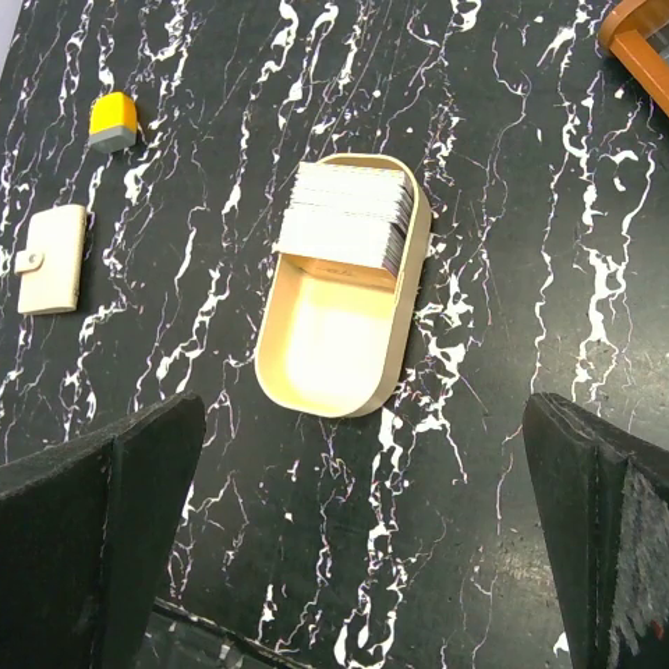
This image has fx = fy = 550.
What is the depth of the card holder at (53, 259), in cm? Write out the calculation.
Actual size ≈ 10.7 cm
Edge pixels: (43, 313), (54, 208)
Apparent size = √((54 - 43)² + (313 - 208)²) = 106 px
Depth = focal length · actual size / apparent size = 550 · 10.7 / 106 = 55.5 cm
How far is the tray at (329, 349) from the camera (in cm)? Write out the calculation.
Actual size ≈ 10.6 cm
Edge pixels: (277, 269), (414, 299)
Apparent size = √((414 - 277)² + (299 - 269)²) = 140 px
Depth = focal length · actual size / apparent size = 550 · 10.6 / 140 = 41.6 cm
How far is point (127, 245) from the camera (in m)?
0.523
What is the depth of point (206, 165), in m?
0.504
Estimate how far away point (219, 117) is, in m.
0.509
